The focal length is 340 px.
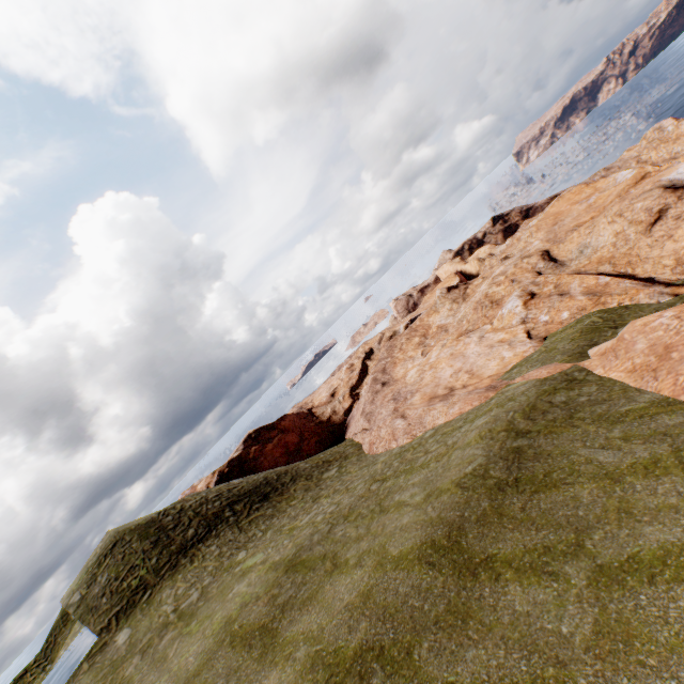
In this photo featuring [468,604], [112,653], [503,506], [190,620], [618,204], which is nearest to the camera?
[468,604]

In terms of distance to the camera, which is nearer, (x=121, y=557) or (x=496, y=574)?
(x=496, y=574)

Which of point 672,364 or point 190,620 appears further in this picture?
point 190,620

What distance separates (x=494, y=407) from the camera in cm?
1670

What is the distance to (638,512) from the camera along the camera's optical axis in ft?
24.7

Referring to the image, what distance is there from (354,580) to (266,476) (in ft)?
73.7

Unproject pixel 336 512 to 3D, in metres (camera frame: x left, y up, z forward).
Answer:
(0.31, -9.04, 18.14)

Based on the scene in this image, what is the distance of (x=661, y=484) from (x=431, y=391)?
767 inches

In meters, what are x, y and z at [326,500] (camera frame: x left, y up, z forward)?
(0.99, -10.13, 21.83)

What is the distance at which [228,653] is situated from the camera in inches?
444

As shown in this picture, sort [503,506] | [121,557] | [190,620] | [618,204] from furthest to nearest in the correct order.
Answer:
[618,204], [121,557], [190,620], [503,506]

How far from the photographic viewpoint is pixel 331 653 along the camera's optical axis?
326 inches

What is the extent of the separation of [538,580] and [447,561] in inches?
92.6

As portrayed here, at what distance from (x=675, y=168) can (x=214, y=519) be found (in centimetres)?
4224

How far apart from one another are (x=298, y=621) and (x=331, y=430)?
3855 centimetres

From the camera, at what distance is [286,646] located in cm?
986

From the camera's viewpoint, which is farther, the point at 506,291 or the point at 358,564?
the point at 506,291

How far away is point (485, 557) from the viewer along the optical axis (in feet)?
28.5

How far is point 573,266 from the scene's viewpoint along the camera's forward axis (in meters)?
28.4

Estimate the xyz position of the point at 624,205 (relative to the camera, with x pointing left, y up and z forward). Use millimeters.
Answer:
(-20974, 10110, 25375)

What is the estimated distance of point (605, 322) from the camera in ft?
62.6

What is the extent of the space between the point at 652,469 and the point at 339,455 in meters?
25.7

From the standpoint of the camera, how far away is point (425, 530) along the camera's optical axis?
10648 mm
